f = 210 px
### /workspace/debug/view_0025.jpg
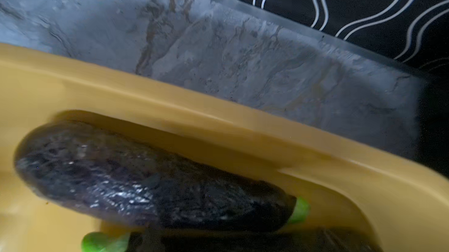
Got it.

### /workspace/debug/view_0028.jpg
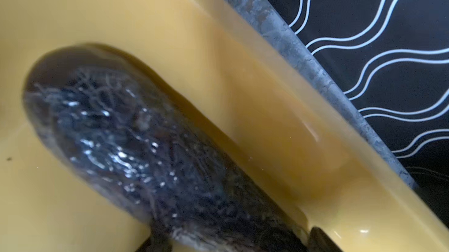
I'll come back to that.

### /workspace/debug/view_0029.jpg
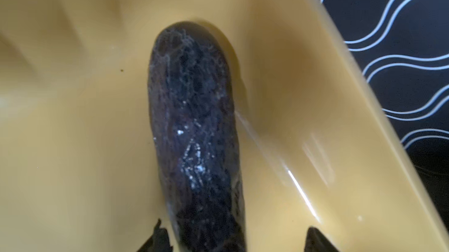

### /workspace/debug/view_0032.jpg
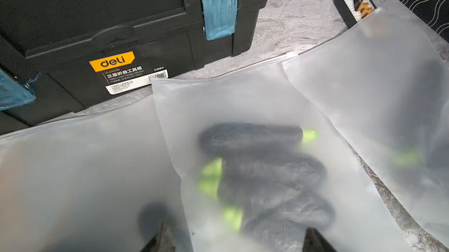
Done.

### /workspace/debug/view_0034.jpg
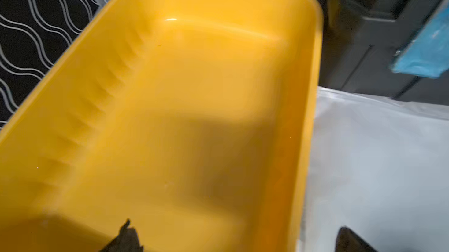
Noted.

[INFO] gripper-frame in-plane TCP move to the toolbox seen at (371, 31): 110 millimetres right; 76 millimetres up
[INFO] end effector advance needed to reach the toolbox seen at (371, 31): 121 millimetres
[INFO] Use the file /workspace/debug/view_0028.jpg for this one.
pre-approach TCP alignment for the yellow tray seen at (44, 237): 76 millimetres left; 15 millimetres up
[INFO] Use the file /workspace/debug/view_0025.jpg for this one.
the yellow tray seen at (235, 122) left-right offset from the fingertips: 1 millimetre left
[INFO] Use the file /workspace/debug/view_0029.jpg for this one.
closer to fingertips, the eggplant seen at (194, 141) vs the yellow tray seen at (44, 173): the eggplant
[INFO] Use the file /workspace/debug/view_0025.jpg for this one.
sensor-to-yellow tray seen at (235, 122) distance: 72 millimetres
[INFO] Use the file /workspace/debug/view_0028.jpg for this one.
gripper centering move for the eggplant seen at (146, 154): 29 millimetres left; 51 millimetres up
